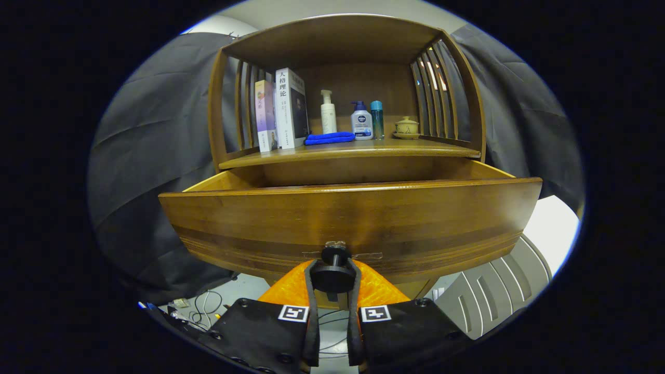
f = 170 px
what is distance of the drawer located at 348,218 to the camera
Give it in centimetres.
12.3
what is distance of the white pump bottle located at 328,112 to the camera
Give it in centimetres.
45.2
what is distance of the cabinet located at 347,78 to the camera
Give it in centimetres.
48.2
